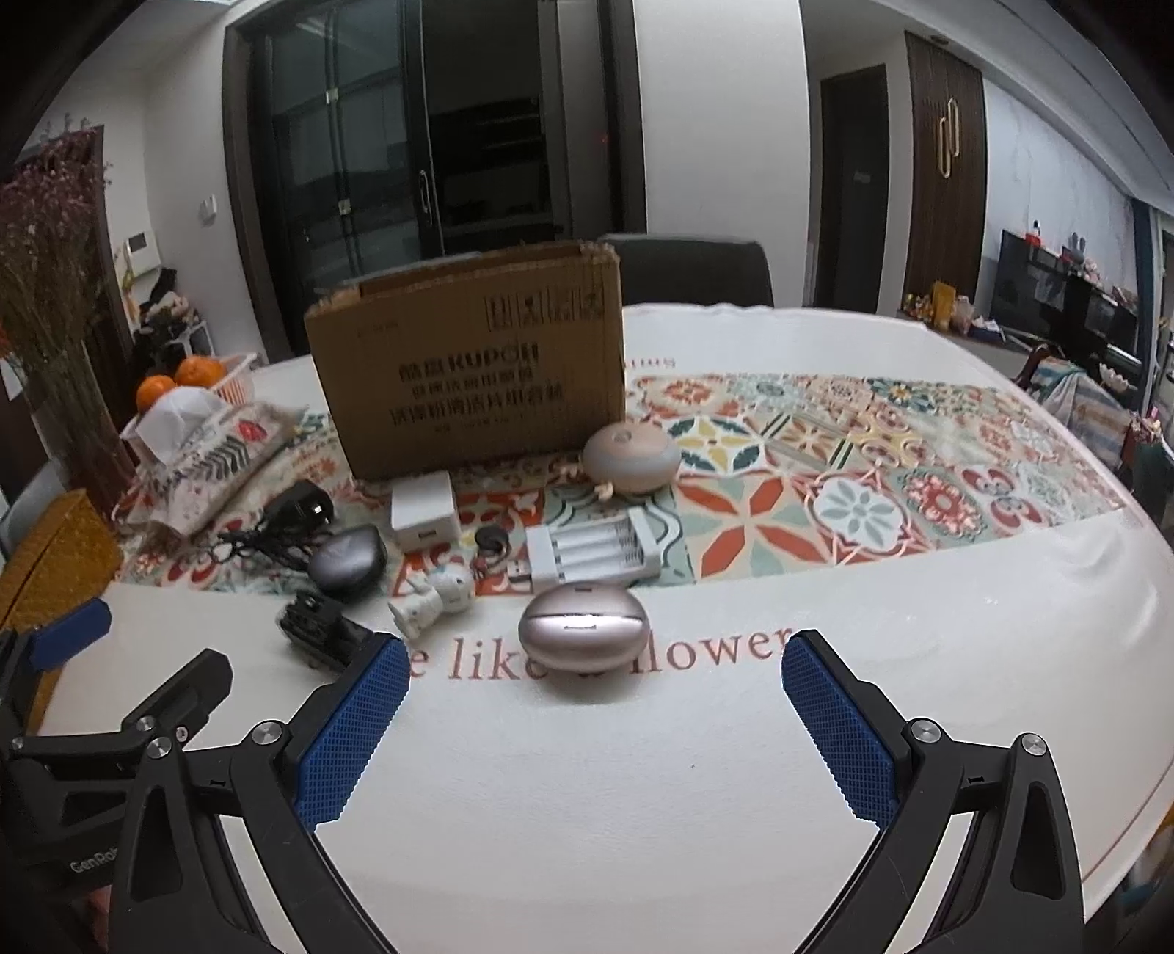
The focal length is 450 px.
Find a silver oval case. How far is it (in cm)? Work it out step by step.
Location: (583, 635)
Edges: (517, 630), (650, 630)
Apparent size = 650 - 517 = 133 px
Actual size ≈ 6.2 cm
Distance = focal length × actual size / apparent size = 450 × 6.2 / 133 = 21.0 cm
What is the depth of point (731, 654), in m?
0.213
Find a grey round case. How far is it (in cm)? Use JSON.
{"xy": [346, 559], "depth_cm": 24.5}
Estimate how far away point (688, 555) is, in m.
0.269
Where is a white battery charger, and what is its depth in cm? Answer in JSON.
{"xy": [590, 550], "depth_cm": 26.8}
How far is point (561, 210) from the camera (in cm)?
143.4
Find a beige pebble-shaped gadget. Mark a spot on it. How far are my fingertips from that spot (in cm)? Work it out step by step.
Where the fingertips would meet: pixel (597, 630), depth ≈ 12.9 cm
Beige pebble-shaped gadget: pixel (631, 455), depth ≈ 30.2 cm
Ahead = object depth - fingertip depth = 30.2 - 12.9 = 17.3 cm
Right of the fingertips ≈ 2.4 cm
Down from the fingertips ≈ -7.0 cm
Total distance = √(ahead² + right² + down²) = √(17.3² + 2.4² + (-7.0)²) = 18.8 cm
